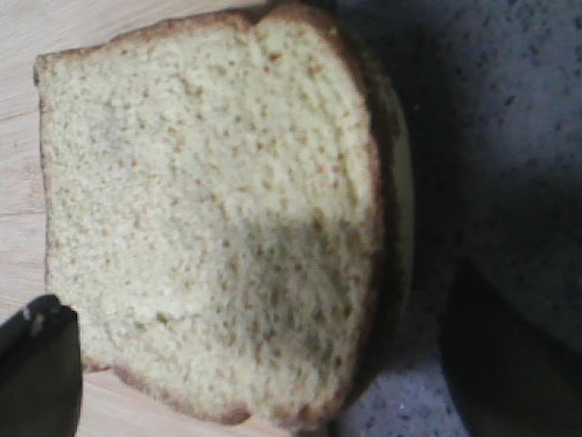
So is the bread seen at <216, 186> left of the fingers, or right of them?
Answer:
Left
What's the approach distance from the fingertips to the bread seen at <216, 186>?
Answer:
Approx. 0.05 m
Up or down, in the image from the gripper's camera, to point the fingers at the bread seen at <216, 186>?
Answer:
Up
